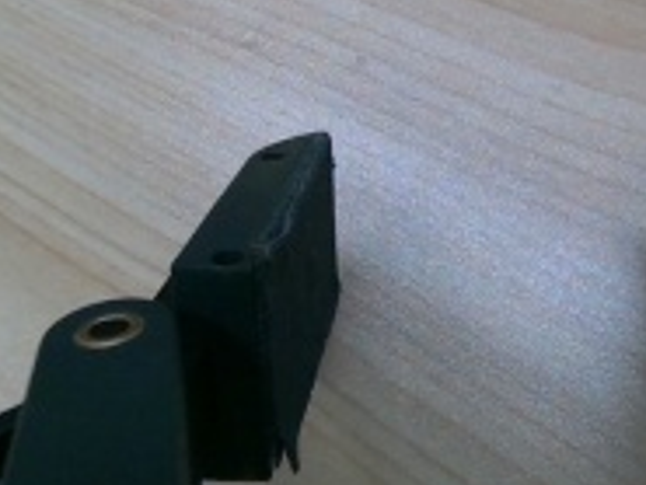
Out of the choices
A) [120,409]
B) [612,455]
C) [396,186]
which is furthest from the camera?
[396,186]

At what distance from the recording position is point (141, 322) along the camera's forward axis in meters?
0.066

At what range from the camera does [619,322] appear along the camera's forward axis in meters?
0.101

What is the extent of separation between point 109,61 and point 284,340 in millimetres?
80

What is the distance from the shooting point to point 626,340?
0.327 ft

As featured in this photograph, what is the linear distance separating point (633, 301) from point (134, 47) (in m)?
0.091

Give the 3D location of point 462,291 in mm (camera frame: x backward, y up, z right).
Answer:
(-106, -7, 20)

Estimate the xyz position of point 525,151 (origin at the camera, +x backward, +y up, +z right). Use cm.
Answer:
(-11.4, 1.4, 3.1)

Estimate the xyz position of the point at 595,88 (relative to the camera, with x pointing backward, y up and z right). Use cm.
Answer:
(-11.7, 2.5, 4.4)

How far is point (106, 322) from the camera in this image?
0.221 ft

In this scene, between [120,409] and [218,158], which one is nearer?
[120,409]

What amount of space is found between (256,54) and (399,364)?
5.9 centimetres

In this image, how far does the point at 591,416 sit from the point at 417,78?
0.059 m

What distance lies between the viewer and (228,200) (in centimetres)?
7.7

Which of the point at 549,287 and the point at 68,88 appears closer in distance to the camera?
the point at 549,287

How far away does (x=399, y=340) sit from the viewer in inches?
4.13

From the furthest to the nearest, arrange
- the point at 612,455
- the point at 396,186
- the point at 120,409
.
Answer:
the point at 396,186 > the point at 612,455 > the point at 120,409

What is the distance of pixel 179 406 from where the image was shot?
0.190ft

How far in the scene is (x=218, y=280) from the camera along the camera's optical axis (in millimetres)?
65

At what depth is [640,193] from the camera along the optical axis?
0.355 ft

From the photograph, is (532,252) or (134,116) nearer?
(532,252)

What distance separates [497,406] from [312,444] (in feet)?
0.079
